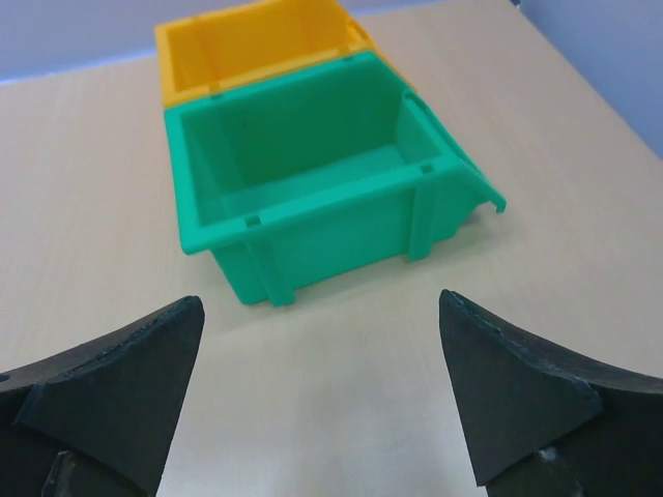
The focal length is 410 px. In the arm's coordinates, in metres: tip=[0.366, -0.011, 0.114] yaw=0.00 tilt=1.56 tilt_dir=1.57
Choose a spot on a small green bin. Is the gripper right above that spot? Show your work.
Small green bin: pixel (316, 173)
Spot straight below the gripper: (345, 394)
Offset right in the picture ≈ -0.017 m
Offset up in the picture ≈ 0.168 m
Picture right, in the arm's axes = (cos(yaw), sin(yaw)) = (cos(0.00), sin(0.00)) = (1.000, 0.000)
Picture up, in the arm's axes = (-sin(yaw), cos(yaw)) = (0.000, 1.000)
Move = offset right × picture right + offset up × picture up = -0.017 × (1.000, 0.000) + 0.168 × (0.000, 1.000) = (-0.017, 0.168) m
Goal = tip + move = (0.366, -0.011) + (-0.017, 0.168) = (0.349, 0.157) m
Distance to move = √((-0.017)² + 0.168²) = 0.169 m
Lined up (within 0.02 m)? 0.169 ≥ 0.02, so no
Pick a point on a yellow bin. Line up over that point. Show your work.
Yellow bin: pixel (226, 49)
Spot straight below the gripper: (345, 394)
Offset right in the picture ≈ -0.088 m
Offset up in the picture ≈ 0.276 m
Picture right, in the arm's axes = (cos(yaw), sin(yaw)) = (cos(0.00), sin(0.00)) = (1.000, 0.000)
Picture up, in the arm's axes = (-sin(yaw), cos(yaw)) = (0.000, 1.000)
Move = offset right × picture right + offset up × picture up = -0.088 × (1.000, 0.000) + 0.276 × (0.000, 1.000) = (-0.088, 0.276) m
Goal = tip + move = (0.366, -0.011) + (-0.088, 0.276) = (0.278, 0.265) m
Distance to move = √((-0.088)² + 0.276²) = 0.290 m
Already lined up (within 0.02 m)? 0.290 ≥ 0.02, so no
